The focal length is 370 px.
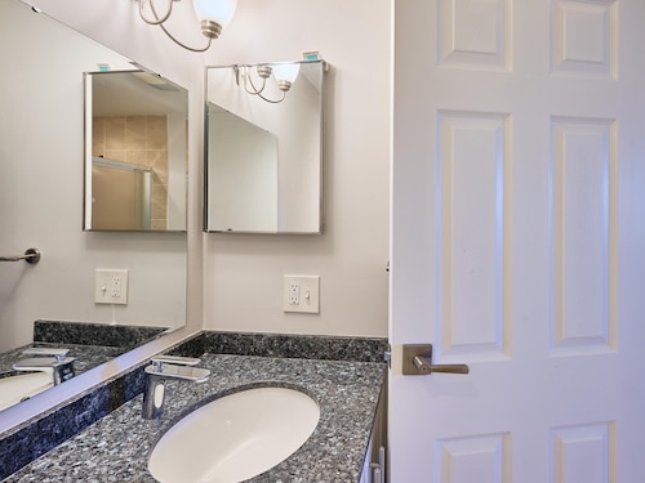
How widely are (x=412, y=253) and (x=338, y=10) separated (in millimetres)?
924

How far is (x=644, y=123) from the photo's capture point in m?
1.00

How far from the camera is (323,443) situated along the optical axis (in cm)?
84

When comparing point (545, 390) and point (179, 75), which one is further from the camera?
point (179, 75)

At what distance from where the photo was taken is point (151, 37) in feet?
3.65

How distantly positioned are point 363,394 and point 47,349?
0.78m

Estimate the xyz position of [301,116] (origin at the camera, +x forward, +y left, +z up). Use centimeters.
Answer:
(130, 7, 45)

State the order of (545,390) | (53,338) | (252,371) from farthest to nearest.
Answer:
(252,371) > (545,390) > (53,338)

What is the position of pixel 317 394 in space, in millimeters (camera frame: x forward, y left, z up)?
(1082, 11, -425)

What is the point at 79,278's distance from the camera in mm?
930

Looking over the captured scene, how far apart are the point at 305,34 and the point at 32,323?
3.87 ft

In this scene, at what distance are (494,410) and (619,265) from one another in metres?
0.52

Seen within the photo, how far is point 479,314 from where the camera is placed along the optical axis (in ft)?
3.27

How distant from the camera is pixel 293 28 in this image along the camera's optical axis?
130 centimetres

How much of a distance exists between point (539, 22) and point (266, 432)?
137 centimetres

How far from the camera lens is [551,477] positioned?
1048 millimetres

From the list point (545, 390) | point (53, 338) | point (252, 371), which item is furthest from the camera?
point (252, 371)

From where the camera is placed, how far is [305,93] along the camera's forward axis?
4.22ft

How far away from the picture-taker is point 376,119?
129 cm

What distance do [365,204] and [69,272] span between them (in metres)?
0.88

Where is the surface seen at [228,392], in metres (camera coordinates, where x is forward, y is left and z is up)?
(1.11, 0.27, -0.43)

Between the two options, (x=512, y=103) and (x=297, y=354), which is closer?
(x=512, y=103)

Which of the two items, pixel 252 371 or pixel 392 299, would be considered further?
pixel 252 371
